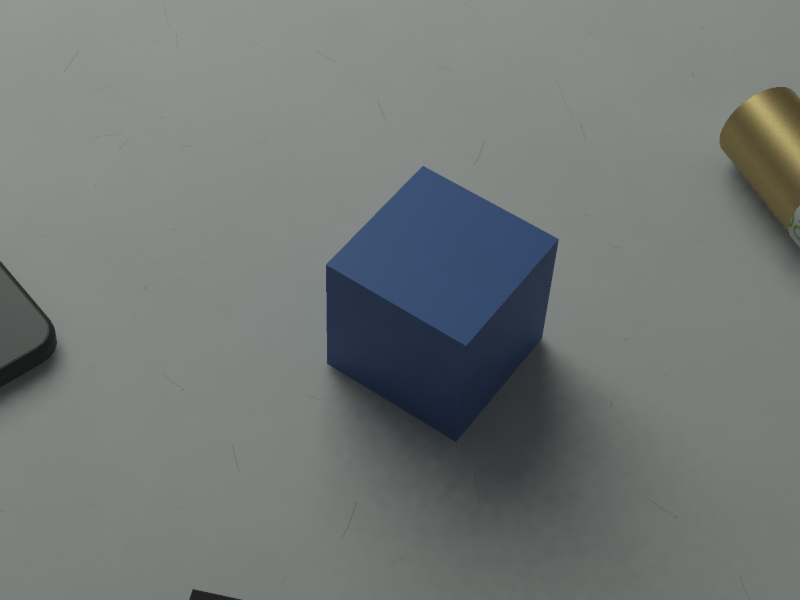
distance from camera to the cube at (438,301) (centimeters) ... 47.0
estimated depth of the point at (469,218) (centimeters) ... 49.1
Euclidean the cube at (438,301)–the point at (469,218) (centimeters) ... 3.5
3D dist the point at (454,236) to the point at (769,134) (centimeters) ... 13.5
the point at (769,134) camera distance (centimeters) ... 54.9
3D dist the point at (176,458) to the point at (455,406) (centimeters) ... 9.0
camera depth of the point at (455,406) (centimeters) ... 48.7
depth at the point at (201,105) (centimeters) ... 59.2
